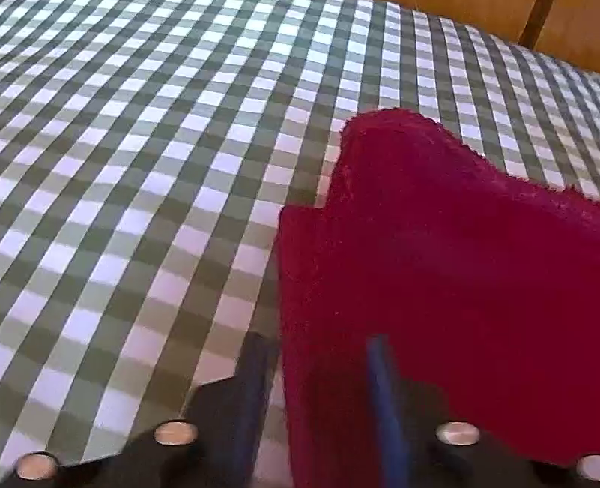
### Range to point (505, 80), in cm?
40.0 cm

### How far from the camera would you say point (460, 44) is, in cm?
43.0 cm

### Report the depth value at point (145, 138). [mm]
265 mm

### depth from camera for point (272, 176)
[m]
0.259 m

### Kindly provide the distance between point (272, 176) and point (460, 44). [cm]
30.1 cm

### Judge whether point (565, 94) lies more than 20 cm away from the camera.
Yes

